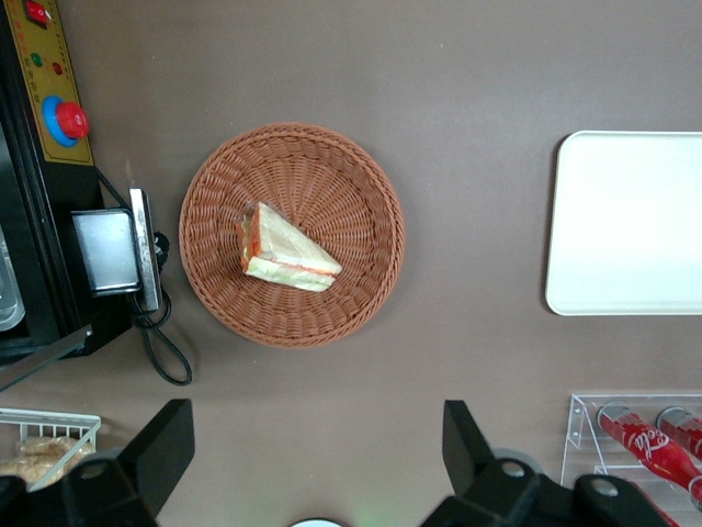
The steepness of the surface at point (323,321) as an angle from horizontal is 53 deg.
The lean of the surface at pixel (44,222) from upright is 36 deg.
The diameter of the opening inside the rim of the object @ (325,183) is 10.7 inches.
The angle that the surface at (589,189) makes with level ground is 0 deg.
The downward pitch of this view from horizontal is 80 deg.
